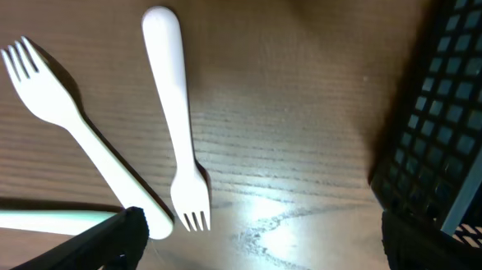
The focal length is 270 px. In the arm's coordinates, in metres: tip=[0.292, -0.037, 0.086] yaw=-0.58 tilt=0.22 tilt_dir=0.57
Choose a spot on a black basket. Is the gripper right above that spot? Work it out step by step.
Black basket: pixel (447, 177)
Where the gripper would land: (246, 140)
Error right in the picture ≈ 0.100 m
Error up in the picture ≈ -0.001 m
Picture right, in the arm's axes = (cos(yaw), sin(yaw)) = (cos(-0.58), sin(-0.58)) = (0.836, -0.548)
Picture up, in the arm's axes = (-sin(yaw), cos(yaw)) = (0.548, 0.836)
Move = error right × picture right + error up × picture up = 0.100 × (0.836, -0.548) + (-0.001) × (0.548, 0.836) = (0.083, -0.056) m
Goal = tip + move = (0.292, -0.037) + (0.083, -0.056) = (0.375, -0.093) m
Distance to move = √(0.083² + (-0.056)²) = 0.100 m
Lined up (within 0.02 m)? 0.100 ≥ 0.02, so no
